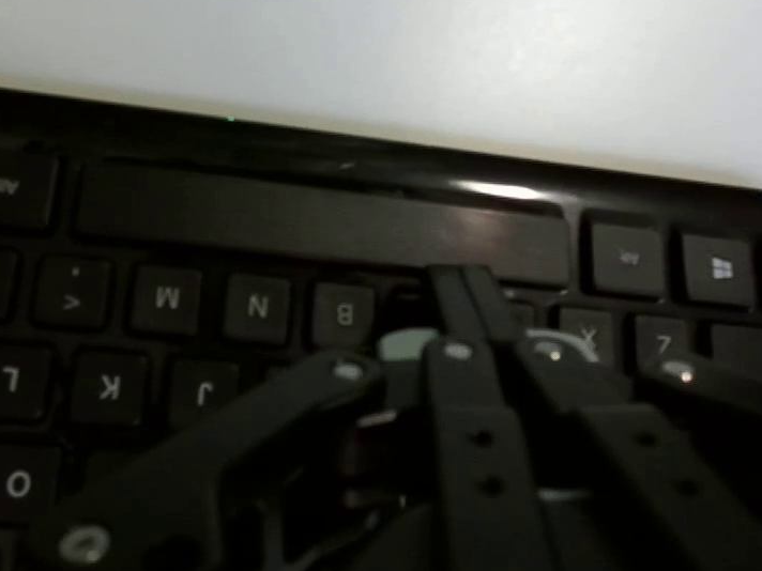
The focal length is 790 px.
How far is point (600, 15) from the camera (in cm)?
21.7
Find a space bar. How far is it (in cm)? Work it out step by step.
Position in the image: (143, 202)
Endpoints: (81, 197), (567, 250)
Size in the image = √((567 − 81)² + (250 − 197)²) = 489 px
Physical size ≈ 11.0 cm
Distance = focal length × physical size / size in the image = 790 × 11.0 / 489 = 17.8 cm
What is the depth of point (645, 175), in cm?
19.7
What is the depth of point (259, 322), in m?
0.165
